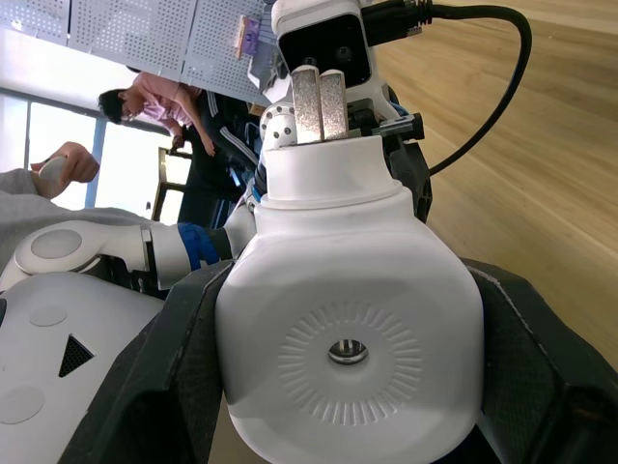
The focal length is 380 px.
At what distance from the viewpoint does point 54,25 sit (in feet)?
4.046

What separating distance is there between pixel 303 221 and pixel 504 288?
0.041 metres

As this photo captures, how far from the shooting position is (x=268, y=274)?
7.3 cm

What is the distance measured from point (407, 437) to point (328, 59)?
17.4 centimetres

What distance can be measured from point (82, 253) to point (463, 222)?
0.395 m

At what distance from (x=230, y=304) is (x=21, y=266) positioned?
30.4 centimetres

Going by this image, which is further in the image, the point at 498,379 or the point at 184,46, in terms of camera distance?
the point at 184,46

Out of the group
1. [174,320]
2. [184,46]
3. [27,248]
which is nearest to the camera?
[174,320]

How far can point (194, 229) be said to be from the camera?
37.1 centimetres

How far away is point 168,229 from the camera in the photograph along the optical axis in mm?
368

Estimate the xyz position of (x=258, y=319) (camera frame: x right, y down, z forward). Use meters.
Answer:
(-0.010, 0.018, 0.075)

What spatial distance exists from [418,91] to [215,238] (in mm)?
356

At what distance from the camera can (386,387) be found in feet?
0.260

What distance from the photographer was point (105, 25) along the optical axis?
4.208 feet

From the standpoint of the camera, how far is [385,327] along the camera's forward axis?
76mm

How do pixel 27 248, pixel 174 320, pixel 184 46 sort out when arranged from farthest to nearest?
pixel 184 46
pixel 27 248
pixel 174 320

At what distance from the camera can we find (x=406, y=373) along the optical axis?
3.07 inches

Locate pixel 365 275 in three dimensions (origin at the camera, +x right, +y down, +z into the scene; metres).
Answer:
(0.011, 0.009, 0.072)

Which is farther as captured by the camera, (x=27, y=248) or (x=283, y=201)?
(x=27, y=248)

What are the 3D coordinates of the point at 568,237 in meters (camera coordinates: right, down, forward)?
(0.236, 0.007, 0.340)

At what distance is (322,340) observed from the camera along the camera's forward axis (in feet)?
0.253

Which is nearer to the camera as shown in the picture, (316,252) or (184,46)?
(316,252)

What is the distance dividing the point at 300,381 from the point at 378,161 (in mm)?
49
